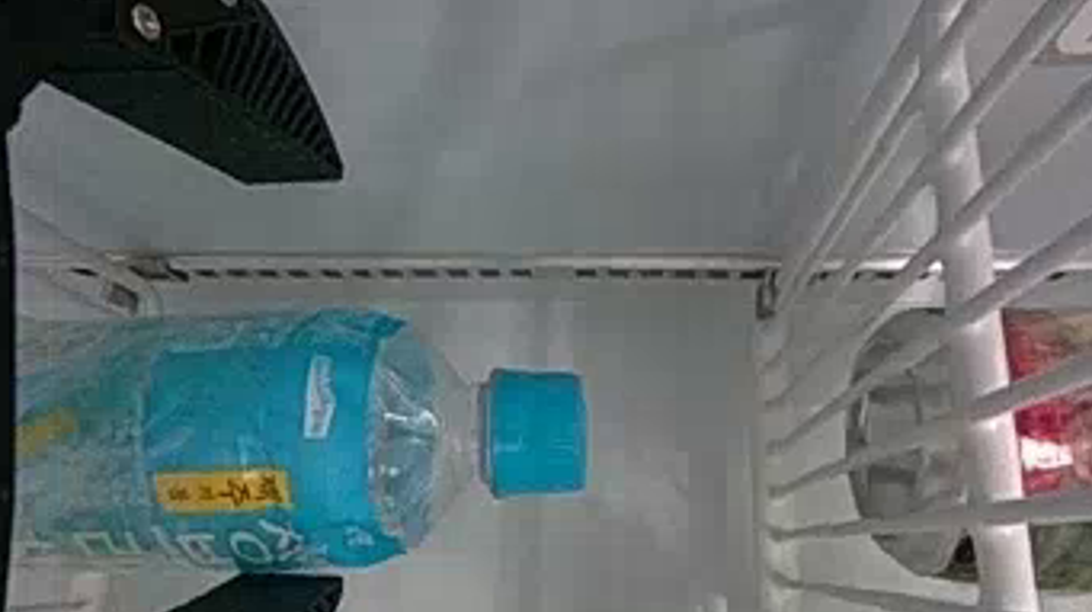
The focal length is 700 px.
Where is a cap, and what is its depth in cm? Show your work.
Pixel: (536, 402)
Edges: (536, 373), (536, 491)
Size in pixels = 491 - 373 = 118 px
True size ≈ 2.8 cm
Depth = focal length * true size / size in pixels = 700 * 2.8 / 118 = 16.6 cm
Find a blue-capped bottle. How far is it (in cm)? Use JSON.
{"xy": [244, 443], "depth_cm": 13.7}
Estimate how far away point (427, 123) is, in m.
0.203
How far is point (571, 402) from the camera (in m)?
0.160
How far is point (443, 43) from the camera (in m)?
0.170
